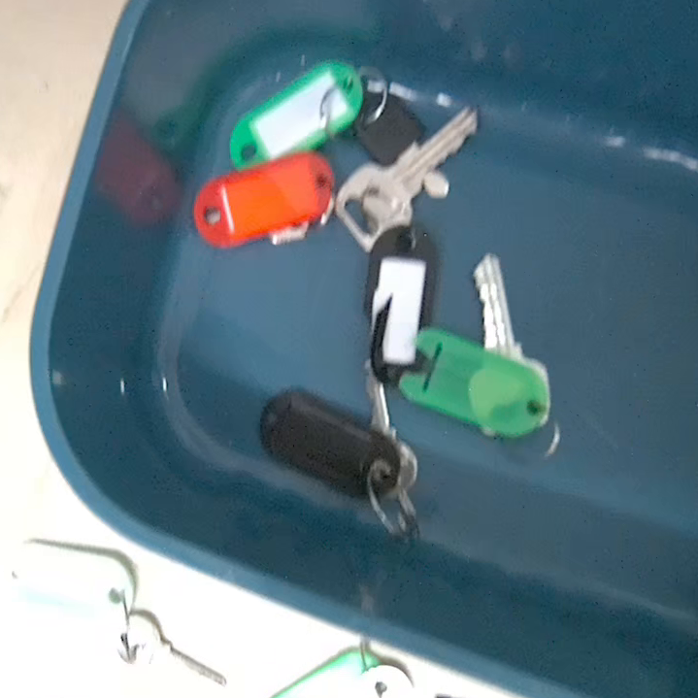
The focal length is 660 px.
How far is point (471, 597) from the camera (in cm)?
19.6
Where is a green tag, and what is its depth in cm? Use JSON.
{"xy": [311, 112], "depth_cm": 22.5}
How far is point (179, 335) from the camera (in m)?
0.231
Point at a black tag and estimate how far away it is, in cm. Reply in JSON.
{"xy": [388, 127], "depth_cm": 22.2}
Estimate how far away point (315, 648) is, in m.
0.222
